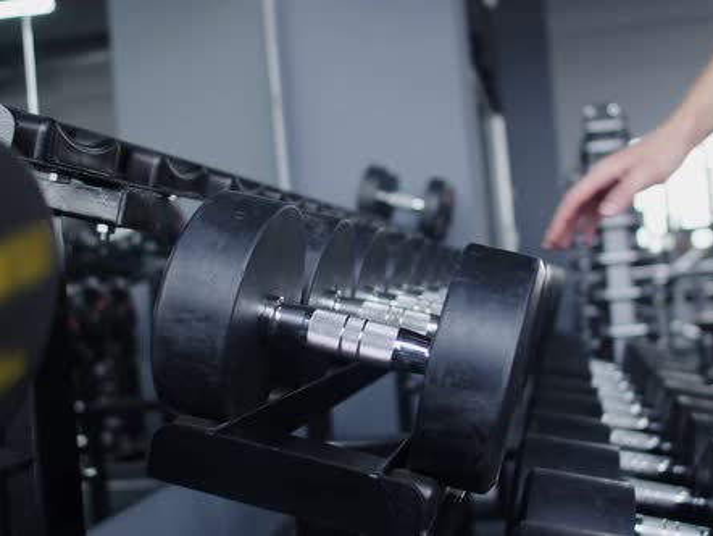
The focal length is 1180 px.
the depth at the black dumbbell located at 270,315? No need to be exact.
That's 83 cm.
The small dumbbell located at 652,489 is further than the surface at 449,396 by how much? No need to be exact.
Just about 41 cm.
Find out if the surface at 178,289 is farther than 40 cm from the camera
Yep.
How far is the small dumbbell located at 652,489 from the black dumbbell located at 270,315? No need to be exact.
About 51 cm apart.
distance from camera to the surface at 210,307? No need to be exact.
Close to 78 cm.
